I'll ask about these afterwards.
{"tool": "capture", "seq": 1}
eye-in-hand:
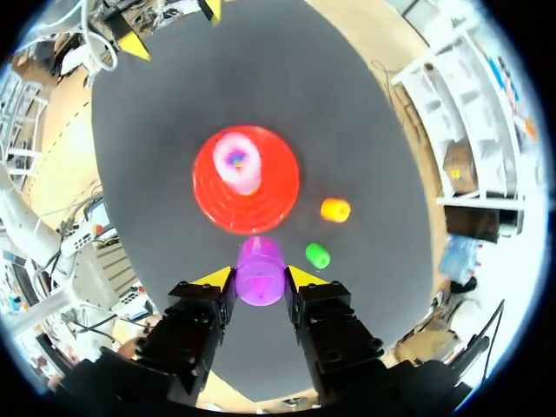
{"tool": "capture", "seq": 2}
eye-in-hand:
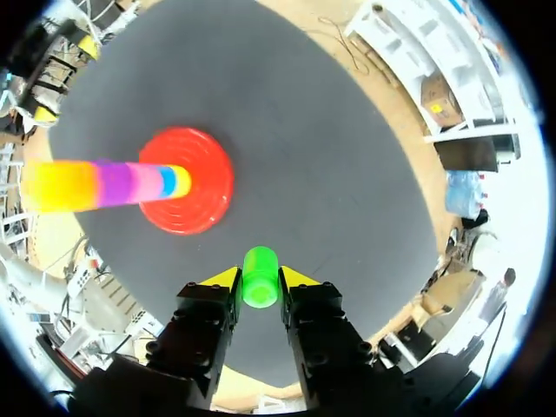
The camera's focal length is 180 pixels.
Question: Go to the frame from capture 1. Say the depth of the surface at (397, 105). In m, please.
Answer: Estimated at 0.985 m.

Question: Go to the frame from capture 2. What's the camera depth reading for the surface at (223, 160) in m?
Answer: It's 0.265 m away.

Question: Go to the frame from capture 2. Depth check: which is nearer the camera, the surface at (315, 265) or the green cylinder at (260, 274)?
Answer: The green cylinder at (260, 274) is in front.

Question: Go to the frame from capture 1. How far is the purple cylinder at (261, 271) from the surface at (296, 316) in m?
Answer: Somewhere around 0.034 m.

